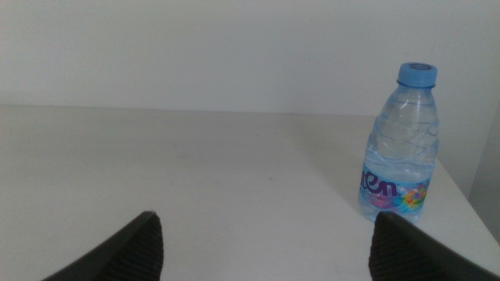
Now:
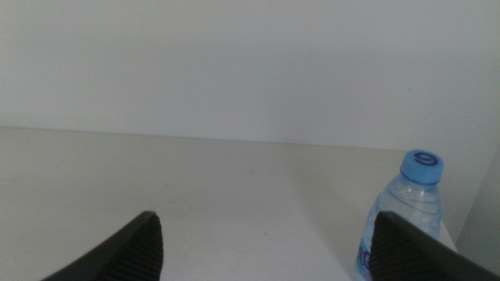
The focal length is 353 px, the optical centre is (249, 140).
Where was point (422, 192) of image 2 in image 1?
[419, 96]
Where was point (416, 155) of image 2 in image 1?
[411, 65]
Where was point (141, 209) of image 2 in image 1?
[150, 162]
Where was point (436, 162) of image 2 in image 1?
[429, 68]
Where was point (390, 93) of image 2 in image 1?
[388, 58]
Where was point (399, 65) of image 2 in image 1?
[396, 30]
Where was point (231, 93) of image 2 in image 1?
[236, 63]
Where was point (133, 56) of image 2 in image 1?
[144, 28]
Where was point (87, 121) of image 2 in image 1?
[98, 96]
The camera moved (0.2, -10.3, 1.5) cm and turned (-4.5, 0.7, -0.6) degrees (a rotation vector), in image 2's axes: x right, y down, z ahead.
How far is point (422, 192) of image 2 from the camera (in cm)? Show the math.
Same point in image 1: (419, 96)
Lens distortion: small
Without the rotation = (419, 96) rotated by (4.5, -0.7, 0.6) degrees = (416, 70)
Shift in y = 70 - 192 = -122 px
Pixels from centre = 70 - 140 = -70 px
Depth = (focal length * move down - pixels from centre * move ahead) / shift = (353 * (-10.3) - (-70) * 1.5) / (-122) = (-3635.9 - (-105)) / (-122) = -3530.9 / (-122) = 28.9 cm
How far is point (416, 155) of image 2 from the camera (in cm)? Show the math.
Same point in image 1: (411, 65)
Lens distortion: small
Without the rotation = (411, 65) rotated by (4.5, -0.7, 0.6) degrees = (410, 38)
Shift in y = 38 - 155 = -117 px
Pixels from centre = 38 - 140 = -102 px
Depth = (focal length * move down - pixels from centre * move ahead) / shift = (353 * (-10.3) - (-102) * 1.5) / (-117) = (-3635.9 - (-153)) / (-117) = -3482.9 / (-117) = 29.8 cm
